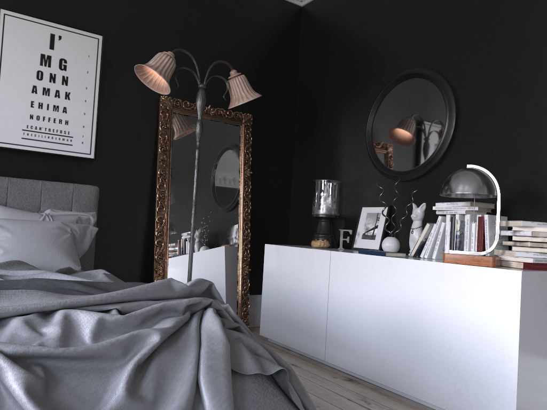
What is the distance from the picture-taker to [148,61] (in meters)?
4.31

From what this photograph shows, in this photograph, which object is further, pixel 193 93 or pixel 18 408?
pixel 193 93

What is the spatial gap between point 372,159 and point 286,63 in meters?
1.70

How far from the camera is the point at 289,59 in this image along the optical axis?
5191 millimetres

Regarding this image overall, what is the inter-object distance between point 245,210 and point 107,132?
148 centimetres

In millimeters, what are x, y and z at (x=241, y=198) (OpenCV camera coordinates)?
(-323, -156, 4732)

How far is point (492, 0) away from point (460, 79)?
56cm

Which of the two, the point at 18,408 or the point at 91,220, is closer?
the point at 18,408

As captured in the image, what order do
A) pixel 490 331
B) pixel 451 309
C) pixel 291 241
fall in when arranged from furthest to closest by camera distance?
pixel 291 241, pixel 451 309, pixel 490 331

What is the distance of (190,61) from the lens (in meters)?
4.54

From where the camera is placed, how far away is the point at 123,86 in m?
4.18

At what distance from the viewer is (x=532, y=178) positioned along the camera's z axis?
9.99 ft

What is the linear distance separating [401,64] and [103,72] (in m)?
2.55

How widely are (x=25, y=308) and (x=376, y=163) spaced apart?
3148mm

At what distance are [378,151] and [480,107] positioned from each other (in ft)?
3.16

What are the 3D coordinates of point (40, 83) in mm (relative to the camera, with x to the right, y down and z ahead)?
(-1855, -1046, 3768)

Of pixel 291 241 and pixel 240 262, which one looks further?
pixel 291 241

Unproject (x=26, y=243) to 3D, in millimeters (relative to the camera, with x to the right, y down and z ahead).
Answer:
(-1603, 190, 3080)

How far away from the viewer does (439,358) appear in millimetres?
2773

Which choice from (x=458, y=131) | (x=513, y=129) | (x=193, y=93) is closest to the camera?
(x=513, y=129)

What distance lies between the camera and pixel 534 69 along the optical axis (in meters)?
3.08

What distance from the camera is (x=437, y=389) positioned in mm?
2770

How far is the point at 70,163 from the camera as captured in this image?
3.94 metres
